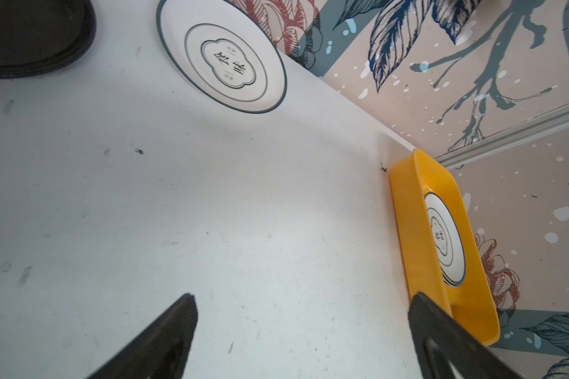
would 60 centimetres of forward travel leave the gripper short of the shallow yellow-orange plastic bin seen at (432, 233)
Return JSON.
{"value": false}
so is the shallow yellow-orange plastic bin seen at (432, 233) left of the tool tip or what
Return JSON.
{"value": false}
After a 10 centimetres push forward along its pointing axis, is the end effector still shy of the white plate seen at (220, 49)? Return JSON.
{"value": true}
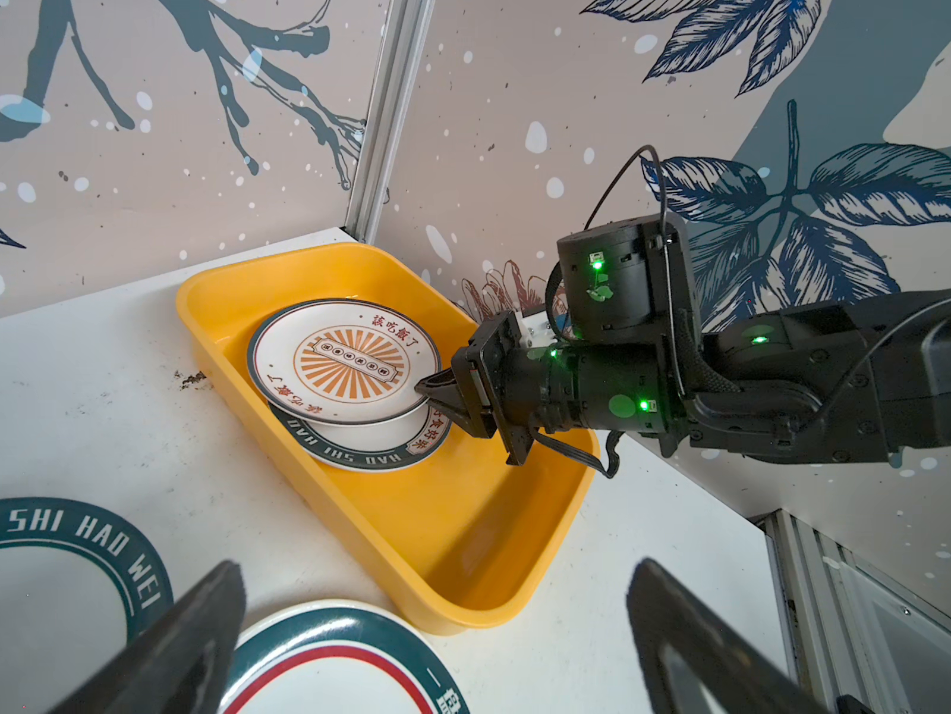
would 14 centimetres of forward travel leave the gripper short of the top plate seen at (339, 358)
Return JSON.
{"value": true}
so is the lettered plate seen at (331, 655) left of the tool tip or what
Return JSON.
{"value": true}
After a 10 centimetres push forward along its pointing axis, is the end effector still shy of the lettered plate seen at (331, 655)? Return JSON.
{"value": false}
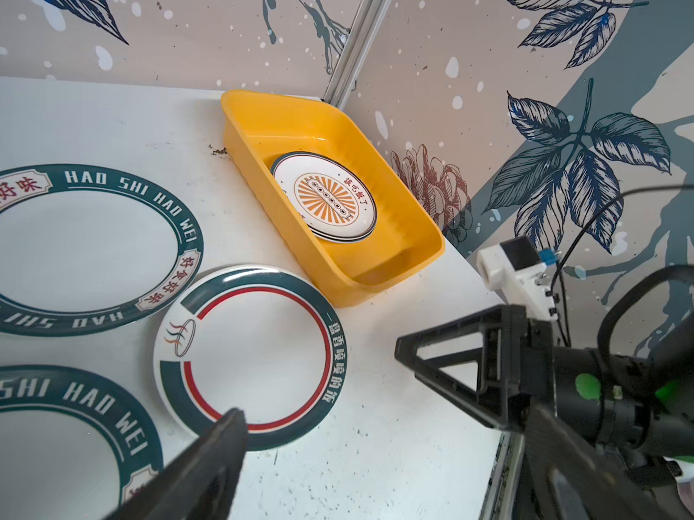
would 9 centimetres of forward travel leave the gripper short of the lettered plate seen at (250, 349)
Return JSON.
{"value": true}
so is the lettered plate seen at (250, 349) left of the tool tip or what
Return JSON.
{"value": true}
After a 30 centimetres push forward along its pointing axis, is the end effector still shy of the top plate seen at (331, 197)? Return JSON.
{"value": true}
